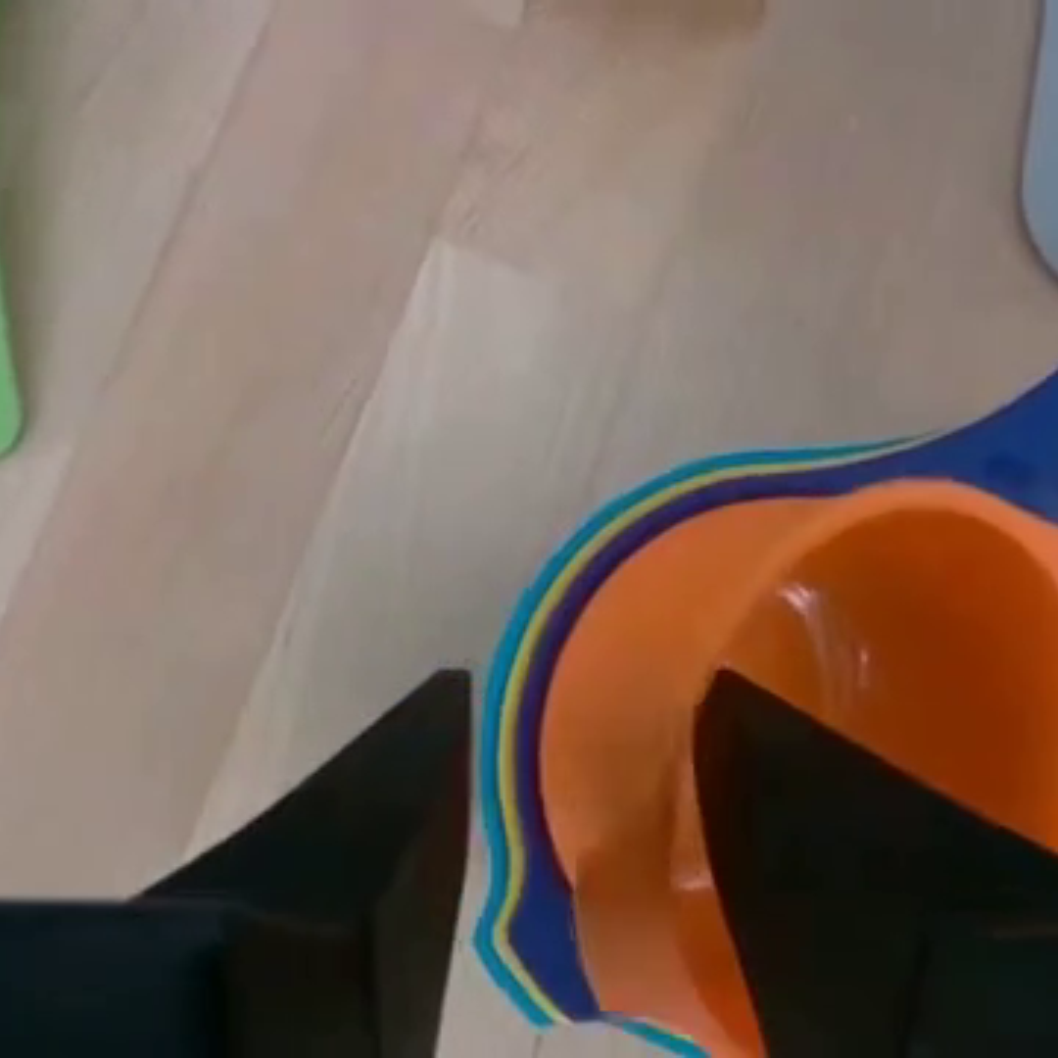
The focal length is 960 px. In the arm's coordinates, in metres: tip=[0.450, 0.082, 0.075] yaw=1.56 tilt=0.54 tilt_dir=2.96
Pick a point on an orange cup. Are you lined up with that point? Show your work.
Orange cup: at (924, 692)
Spot straight below the gripper: (578, 704)
Offset right in the picture ~ 0.053 m
Offset up in the picture ~ 0.003 m
Picture right, in the arm's axes = (cos(yaw), sin(yaw)) = (cos(1.56), sin(1.56)) = (0.011, 1.000)
Picture up, in the arm's axes = (-sin(yaw), cos(yaw)) = (-1.000, 0.011)
Move = offset right * picture right + offset up * picture up = 0.053 * (0.011, 1.000) + 0.003 * (-1.000, 0.011) = (-0.002, 0.053) m
New position = tip + move = (0.450, 0.082) + (-0.002, 0.053) = (0.448, 0.135) m
Length of the move = sqrt((-0.002)**2 + 0.053**2) = 0.053 m
Lined up (within 0.02 m)? 0.053 >= 0.02, so no
